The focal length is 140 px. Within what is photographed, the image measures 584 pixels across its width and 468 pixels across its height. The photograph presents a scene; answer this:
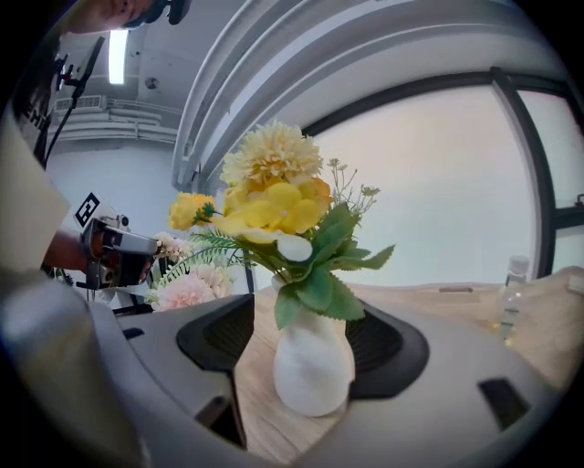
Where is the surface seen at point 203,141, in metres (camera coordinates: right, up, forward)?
(-0.937, 0.925, 1.116)

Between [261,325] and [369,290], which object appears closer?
[261,325]

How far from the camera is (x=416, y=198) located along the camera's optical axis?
0.599 meters

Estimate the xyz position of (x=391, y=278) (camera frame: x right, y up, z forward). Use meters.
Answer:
(0.590, -0.287, 0.716)

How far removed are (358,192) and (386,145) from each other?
13.55 inches

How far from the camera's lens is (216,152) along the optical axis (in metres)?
1.400

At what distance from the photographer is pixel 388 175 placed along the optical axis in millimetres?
688

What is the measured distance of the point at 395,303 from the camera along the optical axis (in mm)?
335

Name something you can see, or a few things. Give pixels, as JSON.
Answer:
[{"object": "white vase", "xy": [312, 364]}]

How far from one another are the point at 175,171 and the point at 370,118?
7.751ft

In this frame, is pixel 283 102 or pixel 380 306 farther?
pixel 283 102

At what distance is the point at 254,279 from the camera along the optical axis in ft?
5.365

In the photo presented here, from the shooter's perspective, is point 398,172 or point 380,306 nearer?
point 380,306

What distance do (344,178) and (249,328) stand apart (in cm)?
97.6

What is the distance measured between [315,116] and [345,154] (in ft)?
1.228

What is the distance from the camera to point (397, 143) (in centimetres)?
62.1

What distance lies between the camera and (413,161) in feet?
1.897

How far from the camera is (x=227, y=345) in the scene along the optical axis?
0.189ft
